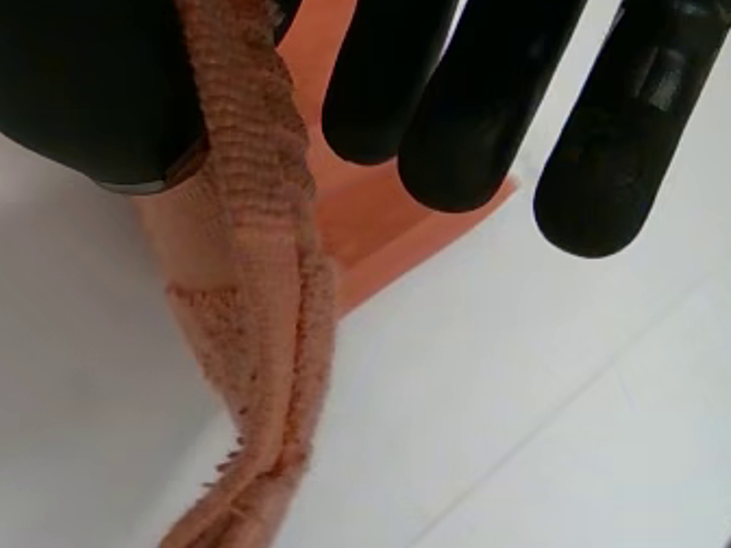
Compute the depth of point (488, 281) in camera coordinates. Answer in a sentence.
From the lens, point (488, 281) is about 41 centimeters away.
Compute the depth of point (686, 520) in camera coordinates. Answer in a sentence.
From the lens, point (686, 520) is about 47 centimeters away.
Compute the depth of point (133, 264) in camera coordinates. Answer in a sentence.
From the lens, point (133, 264) is about 30 centimeters away.
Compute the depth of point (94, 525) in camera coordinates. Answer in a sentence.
From the lens, point (94, 525) is about 27 centimeters away.
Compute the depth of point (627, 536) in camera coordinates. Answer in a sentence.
From the lens, point (627, 536) is about 43 centimeters away.
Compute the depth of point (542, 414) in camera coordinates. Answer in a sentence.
From the lens, point (542, 414) is about 41 centimeters away.
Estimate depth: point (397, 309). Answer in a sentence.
From where the picture was taken, point (397, 309) is about 37 centimeters away.
